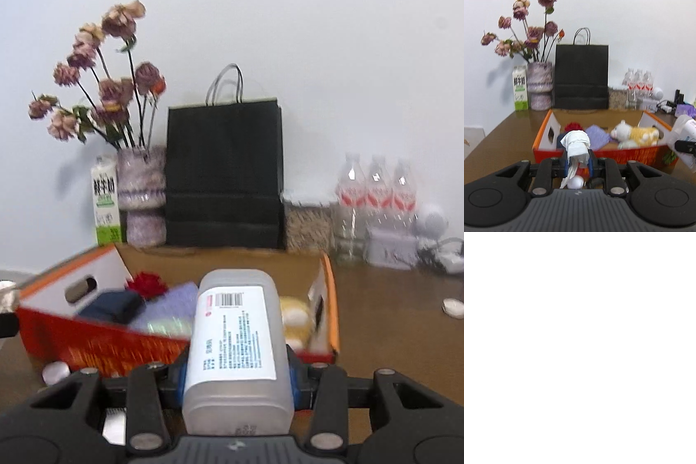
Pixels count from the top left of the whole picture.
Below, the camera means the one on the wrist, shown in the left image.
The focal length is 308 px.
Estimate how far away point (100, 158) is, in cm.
71.6
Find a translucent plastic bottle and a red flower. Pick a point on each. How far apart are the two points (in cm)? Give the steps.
Translucent plastic bottle: at (238, 344), depth ≈ 9.6 cm
Red flower: at (148, 284), depth ≈ 43.3 cm
Offset across the image ≈ 13.0 cm
Depth offset = 43.3 − 9.6 = 33.7 cm
Straight-line distance = √(offset across the image² + depth offset²) = √(13.0² + 33.7²) = 36.1 cm
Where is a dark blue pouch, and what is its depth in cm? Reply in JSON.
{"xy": [111, 307], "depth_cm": 35.0}
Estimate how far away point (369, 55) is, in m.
0.54
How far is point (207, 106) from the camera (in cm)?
58.9
